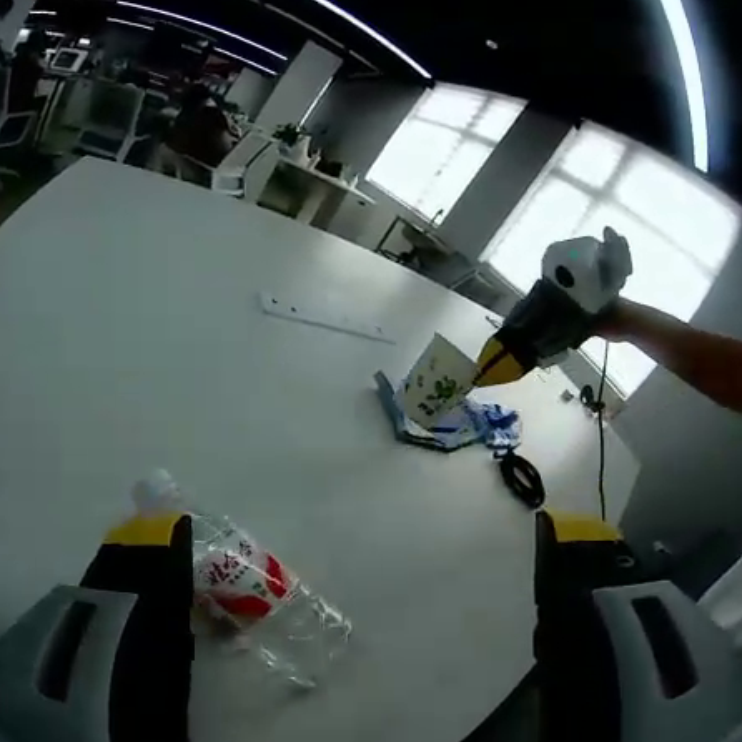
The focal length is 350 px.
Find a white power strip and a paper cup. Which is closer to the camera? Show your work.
White power strip: pixel (275, 305), depth ~ 53.5 cm
Paper cup: pixel (438, 383), depth ~ 33.4 cm
Comparison: 33.4 < 53.5
Closer: paper cup
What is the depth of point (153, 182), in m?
0.677
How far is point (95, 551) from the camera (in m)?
0.150
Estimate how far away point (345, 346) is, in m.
0.560
